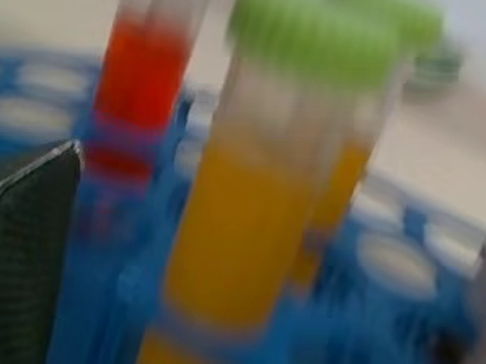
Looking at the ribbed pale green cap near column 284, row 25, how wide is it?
1.4 cm
